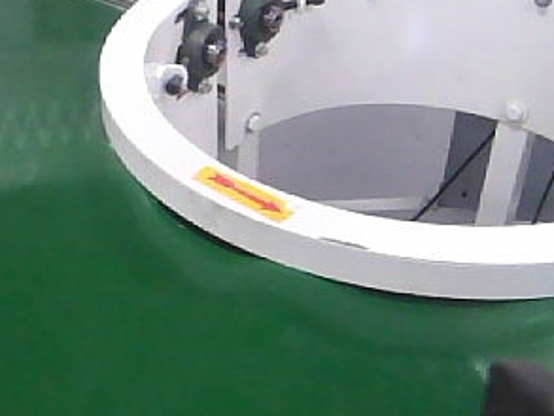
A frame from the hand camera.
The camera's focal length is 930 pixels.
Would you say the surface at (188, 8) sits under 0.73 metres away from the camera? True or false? false
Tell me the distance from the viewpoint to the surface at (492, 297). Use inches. I'd say 25.1 inches.
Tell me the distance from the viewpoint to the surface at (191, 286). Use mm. It's 640 millimetres away.
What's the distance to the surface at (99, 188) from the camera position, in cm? 72.8 centimetres or so.
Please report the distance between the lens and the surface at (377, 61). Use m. 1.167 metres.
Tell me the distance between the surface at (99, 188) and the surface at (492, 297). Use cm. Looks like 30.5 centimetres.
